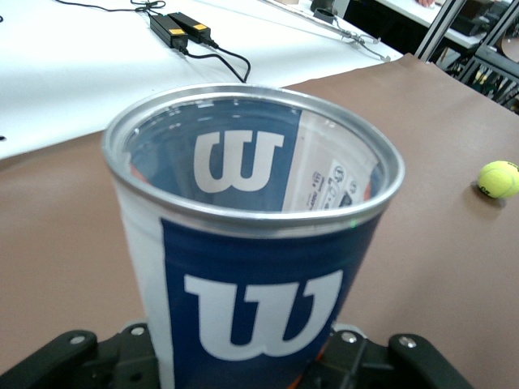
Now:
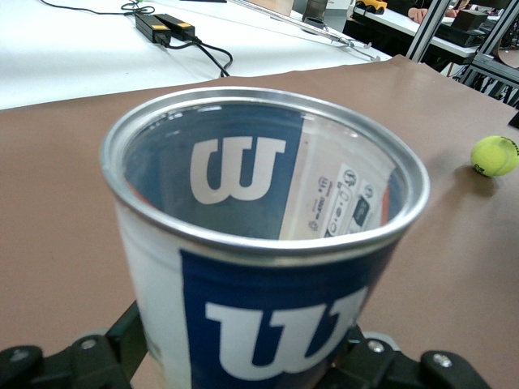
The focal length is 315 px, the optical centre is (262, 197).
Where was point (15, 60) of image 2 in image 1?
[44, 79]
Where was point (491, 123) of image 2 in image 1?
[496, 136]
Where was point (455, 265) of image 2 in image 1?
[465, 294]
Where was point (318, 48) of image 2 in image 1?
[329, 46]
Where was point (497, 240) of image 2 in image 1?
[500, 266]
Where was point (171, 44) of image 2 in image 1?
[190, 50]
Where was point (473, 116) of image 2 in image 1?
[478, 126]
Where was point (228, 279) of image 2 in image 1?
on the gripper
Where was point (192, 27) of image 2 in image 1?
[208, 30]
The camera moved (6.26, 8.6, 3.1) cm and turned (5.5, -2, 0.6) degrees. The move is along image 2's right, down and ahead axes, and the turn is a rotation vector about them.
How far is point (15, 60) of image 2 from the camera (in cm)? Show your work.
Match in image 1: (44, 79)
Lens distortion: small
With the camera's turn undone = (44, 79) rotated by (-5.5, 2, -0.6) degrees = (65, 117)
Disparity in y = 117 - 60 = 57 px
Pixels from centre = 117 - 197 = -80 px
Depth = (focal length * move down - pixels from centre * move ahead) / disparity = (315 * 8.6 - (-80) * 3.1) / 57 = (2709 - (-248)) / 57 = 2957 / 57 = 51.9 cm
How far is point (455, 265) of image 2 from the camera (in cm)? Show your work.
Match in image 1: (465, 294)
Lens distortion: small
With the camera's turn undone = (465, 294) rotated by (-5.5, 2, -0.6) degrees = (490, 329)
Disparity in y = 329 - 265 = 64 px
Pixels from centre = 329 - 197 = 132 px
Depth = (focal length * move down - pixels from centre * move ahead) / disparity = (315 * 8.6 - 132 * 3.1) / 64 = (2709 - 409.2) / 64 = 2299.8 / 64 = 35.9 cm
